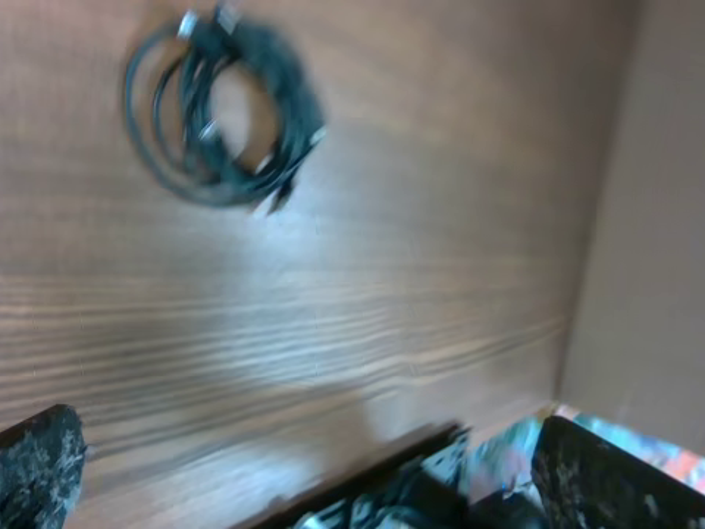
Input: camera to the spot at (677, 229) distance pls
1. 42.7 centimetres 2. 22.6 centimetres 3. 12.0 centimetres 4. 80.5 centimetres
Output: 4.
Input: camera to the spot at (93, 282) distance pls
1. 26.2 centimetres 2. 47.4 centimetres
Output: 1.
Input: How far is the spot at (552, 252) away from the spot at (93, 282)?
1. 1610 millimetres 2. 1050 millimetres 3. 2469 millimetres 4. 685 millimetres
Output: 4.
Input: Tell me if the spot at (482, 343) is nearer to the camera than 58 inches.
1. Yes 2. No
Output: 1.
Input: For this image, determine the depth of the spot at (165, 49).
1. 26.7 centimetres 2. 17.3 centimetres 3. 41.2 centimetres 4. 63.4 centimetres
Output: 1.
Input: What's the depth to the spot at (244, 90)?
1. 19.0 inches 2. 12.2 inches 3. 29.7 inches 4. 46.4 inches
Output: 2.
